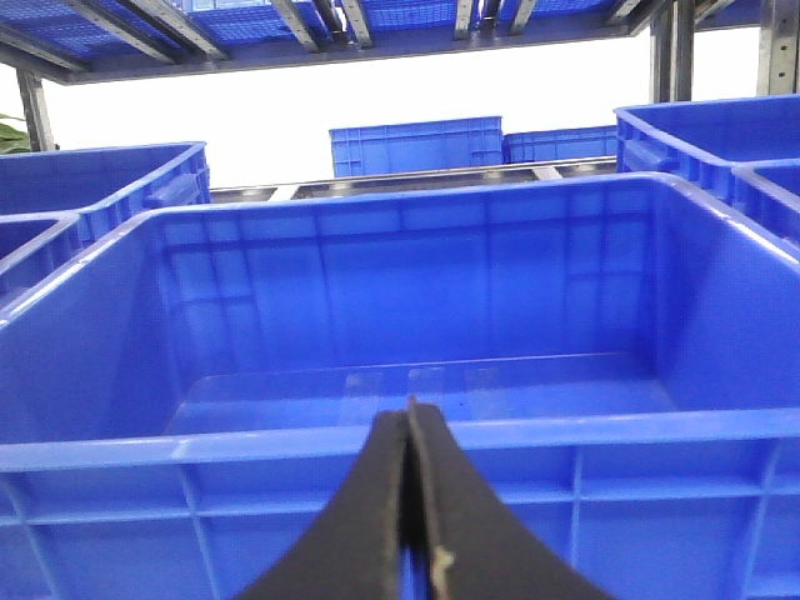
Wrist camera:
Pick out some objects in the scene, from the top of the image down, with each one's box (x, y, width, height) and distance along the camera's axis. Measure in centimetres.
blue plastic bin: [616, 95, 184, 109], 80.5 cm
blue plastic bin: [330, 118, 172, 58], 155.7 cm
blue plastic bin: [504, 126, 112, 38], 190.3 cm
blue plastic bin: [0, 142, 210, 102], 84.1 cm
metal shelf rack: [212, 156, 404, 48], 116.6 cm
blue plastic bin: [0, 174, 800, 426], 54.0 cm
blue plastic bin: [0, 212, 81, 96], 44.7 cm

